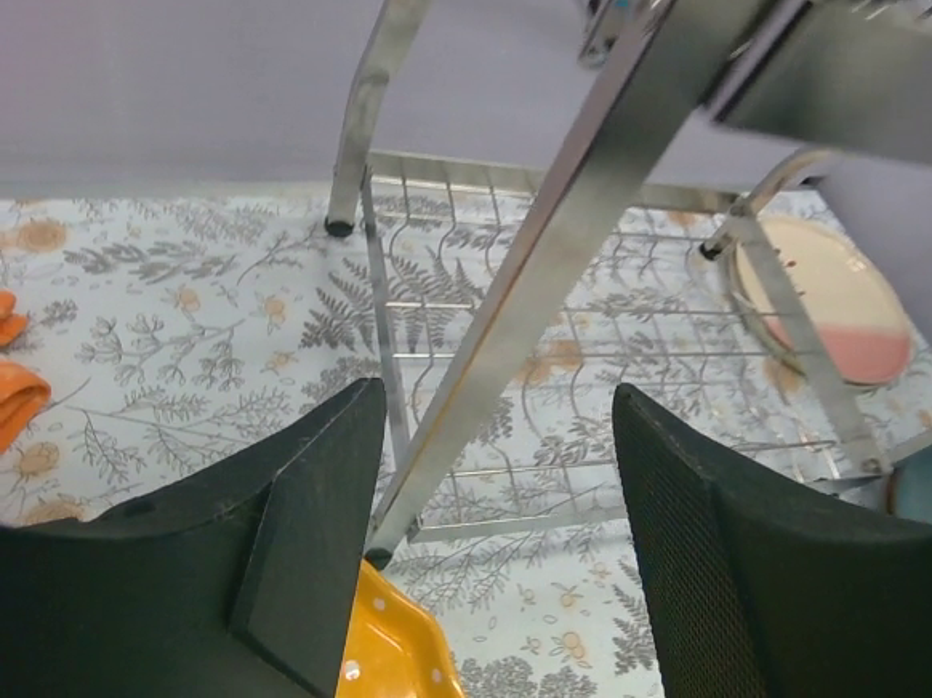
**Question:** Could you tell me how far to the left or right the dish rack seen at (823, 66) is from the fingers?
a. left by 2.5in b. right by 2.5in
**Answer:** b. right by 2.5in

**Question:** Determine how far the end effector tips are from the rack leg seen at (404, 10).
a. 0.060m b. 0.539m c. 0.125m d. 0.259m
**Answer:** d. 0.259m

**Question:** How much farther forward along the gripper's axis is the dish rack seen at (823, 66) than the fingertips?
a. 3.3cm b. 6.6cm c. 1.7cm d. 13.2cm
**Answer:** a. 3.3cm

